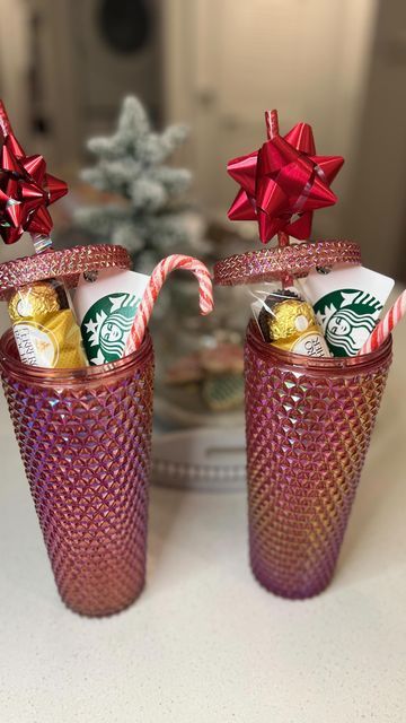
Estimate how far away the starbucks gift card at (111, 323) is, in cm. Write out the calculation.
Endpoints: (124, 270), (92, 365)
Actual span ~ 7.1 cm
Span in pixels = sqrt((124 - 92)**2 + (365 - 270)**2) = 100 px
Focal length ~ 610 px
Distance = focal length * actual span / span in pixels = 610 * 7.1 / 100 = 43.3 cm
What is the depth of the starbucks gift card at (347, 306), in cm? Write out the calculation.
Endpoints: (299, 284), (394, 284)
Actual span ~ 7.0 cm
Span in pixels = 394 - 299 = 95 px
Distance = focal length * actual span / span in pixels = 610 * 7.0 / 95 = 44.9 cm
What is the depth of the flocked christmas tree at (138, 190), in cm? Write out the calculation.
Endpoints: (137, 98), (137, 270)
Actual span ~ 22.3 cm
Span in pixels = 270 - 98 = 172 px
Distance = focal length * actual span / span in pixels = 610 * 22.3 / 172 = 79.1 cm
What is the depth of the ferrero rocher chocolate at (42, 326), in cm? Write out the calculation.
Endpoints: (34, 284), (56, 369)
Actual span ~ 5.8 cm
Span in pixels = sqrt((56 - 34)**2 + (369 - 284)**2) = 88 px
Distance = focal length * actual span / span in pixels = 610 * 5.8 / 88 = 40.2 cm
